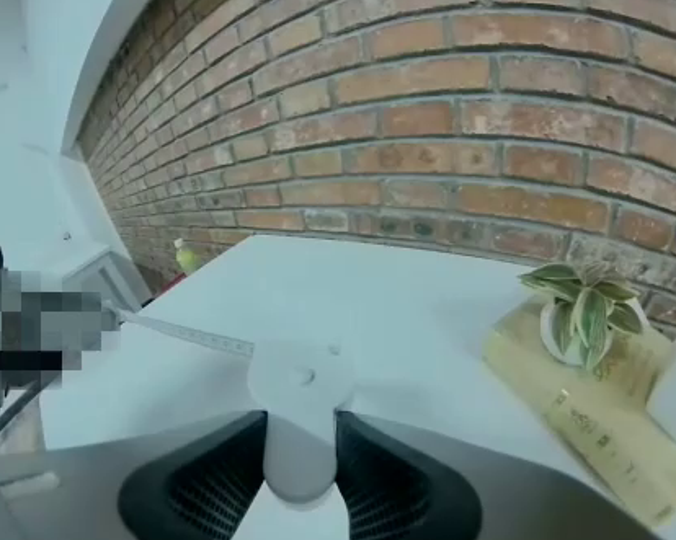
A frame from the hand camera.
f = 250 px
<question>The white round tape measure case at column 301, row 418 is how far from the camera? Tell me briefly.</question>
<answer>94 millimetres.</answer>
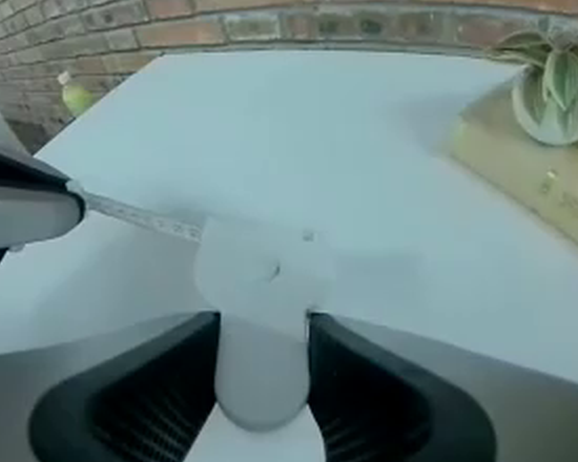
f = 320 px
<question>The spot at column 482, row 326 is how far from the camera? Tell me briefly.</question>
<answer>181 millimetres.</answer>
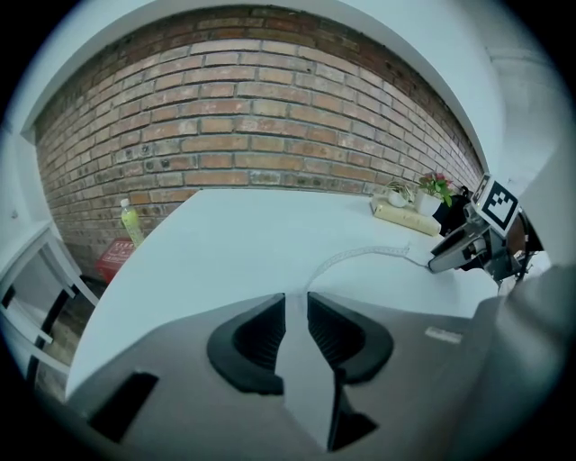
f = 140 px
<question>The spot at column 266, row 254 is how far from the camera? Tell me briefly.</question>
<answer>193 millimetres.</answer>
